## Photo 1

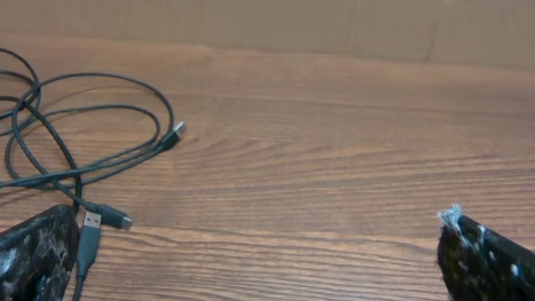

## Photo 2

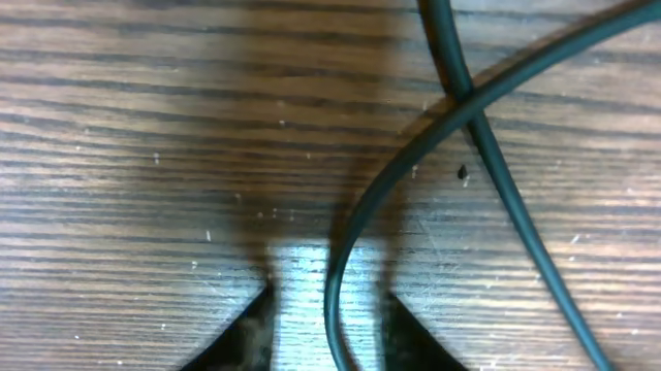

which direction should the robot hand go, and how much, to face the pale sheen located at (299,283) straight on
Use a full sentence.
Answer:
To center the pale sheen located at (299,283) on the tool axis, the gripper moves 0.8 centimeters to the left and 0.7 centimeters up.
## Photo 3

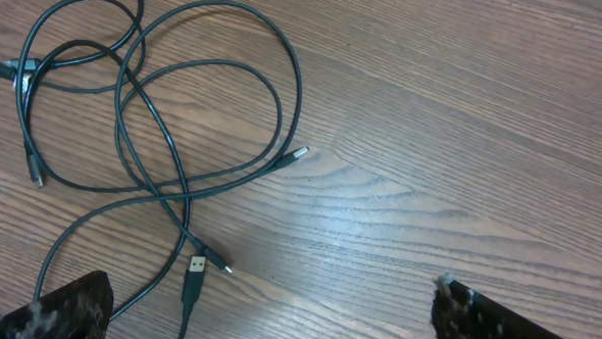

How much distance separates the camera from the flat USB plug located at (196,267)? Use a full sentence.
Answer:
Seen from the camera, the flat USB plug located at (196,267) lies at a depth of 26.8 centimeters.
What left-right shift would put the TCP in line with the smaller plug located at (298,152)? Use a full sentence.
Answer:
The left/right displacement of the smaller plug located at (298,152) relative to the tool tip is 2.0 centimeters to the right.
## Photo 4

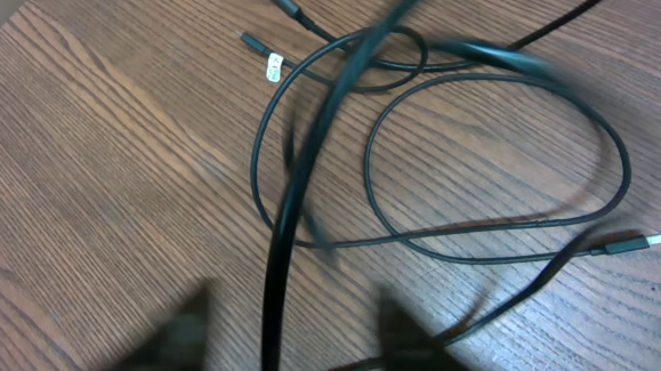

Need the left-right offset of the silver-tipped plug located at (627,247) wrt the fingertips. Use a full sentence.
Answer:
Seen from the wrist camera, the silver-tipped plug located at (627,247) is offset from the fingertips by 18.4 centimeters to the right.
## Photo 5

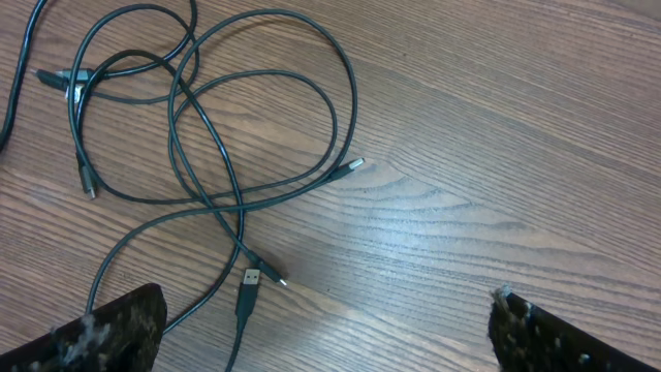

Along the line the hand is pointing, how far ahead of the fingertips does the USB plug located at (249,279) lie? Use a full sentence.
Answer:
The approach depth from the fingertips to the USB plug located at (249,279) is about 13.7 centimeters.
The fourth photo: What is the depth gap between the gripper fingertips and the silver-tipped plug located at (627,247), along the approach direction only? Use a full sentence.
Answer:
For the fingertips to be even with the silver-tipped plug located at (627,247), the arm must advance 9.3 centimeters.
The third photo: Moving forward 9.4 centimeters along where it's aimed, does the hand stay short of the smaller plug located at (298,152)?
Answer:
yep
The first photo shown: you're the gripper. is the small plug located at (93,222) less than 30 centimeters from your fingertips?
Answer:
yep
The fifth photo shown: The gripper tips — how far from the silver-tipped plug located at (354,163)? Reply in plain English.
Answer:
Straight-line range from the fingertips to the silver-tipped plug located at (354,163): 21.0 centimeters.
